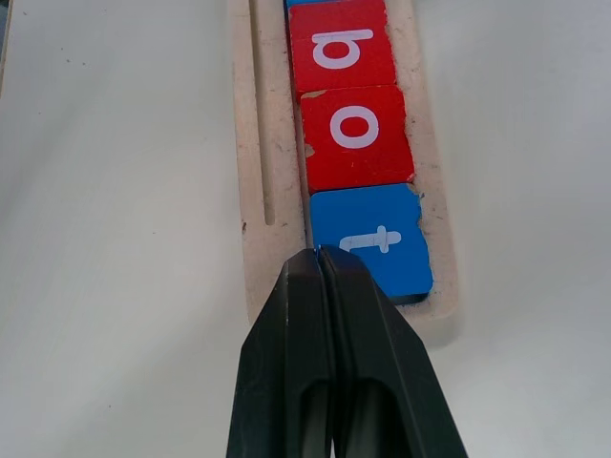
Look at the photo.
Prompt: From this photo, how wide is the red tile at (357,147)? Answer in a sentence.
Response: I'd estimate 2.9 centimeters.

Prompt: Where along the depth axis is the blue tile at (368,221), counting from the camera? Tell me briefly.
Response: Roughly 10.4 centimeters from the viewpoint.

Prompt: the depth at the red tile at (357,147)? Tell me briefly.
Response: About 10.8 centimeters from the camera.

